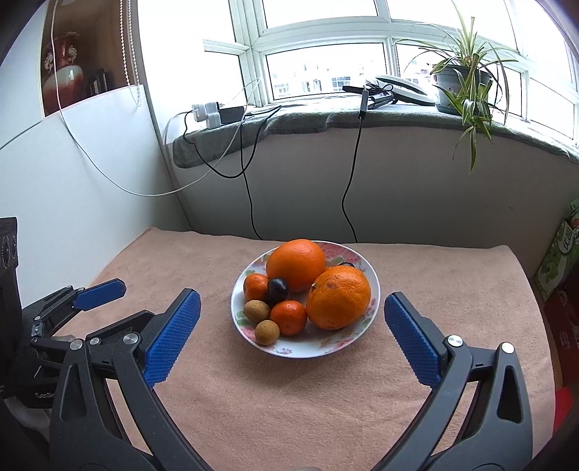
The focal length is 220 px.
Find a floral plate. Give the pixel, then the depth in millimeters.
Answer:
(325, 346), 198 millimeters

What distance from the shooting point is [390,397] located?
154mm

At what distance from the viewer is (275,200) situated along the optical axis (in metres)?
0.509

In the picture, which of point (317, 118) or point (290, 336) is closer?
point (290, 336)

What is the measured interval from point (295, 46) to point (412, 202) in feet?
3.368

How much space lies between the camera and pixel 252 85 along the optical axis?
3.339 ft

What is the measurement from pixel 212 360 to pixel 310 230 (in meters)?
0.372

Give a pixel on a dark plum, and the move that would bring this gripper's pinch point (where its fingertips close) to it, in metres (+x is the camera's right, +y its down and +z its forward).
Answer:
(278,288), offset (-0.015, 0.029, 0.107)

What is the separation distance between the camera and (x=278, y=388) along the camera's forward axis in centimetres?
18.7

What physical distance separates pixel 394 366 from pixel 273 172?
1.380 feet

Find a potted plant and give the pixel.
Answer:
[459,87]

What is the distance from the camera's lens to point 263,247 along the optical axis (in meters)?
0.390

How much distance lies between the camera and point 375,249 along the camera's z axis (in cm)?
33.3

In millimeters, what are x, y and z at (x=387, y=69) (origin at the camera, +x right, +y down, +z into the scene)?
(488, -805, 837)

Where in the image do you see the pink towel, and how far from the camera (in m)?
(452,282), 0.247 m

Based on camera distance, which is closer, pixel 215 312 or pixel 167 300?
pixel 215 312

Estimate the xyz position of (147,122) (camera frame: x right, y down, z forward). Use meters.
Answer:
(-0.397, -0.294, 0.470)

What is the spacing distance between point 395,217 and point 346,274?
0.300 m

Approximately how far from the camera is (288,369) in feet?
0.670

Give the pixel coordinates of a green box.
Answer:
[557,261]

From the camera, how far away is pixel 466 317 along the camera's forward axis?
0.199 metres

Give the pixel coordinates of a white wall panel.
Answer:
(72, 174)

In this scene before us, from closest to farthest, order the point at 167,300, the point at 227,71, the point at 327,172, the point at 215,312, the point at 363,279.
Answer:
1. the point at 363,279
2. the point at 215,312
3. the point at 167,300
4. the point at 327,172
5. the point at 227,71
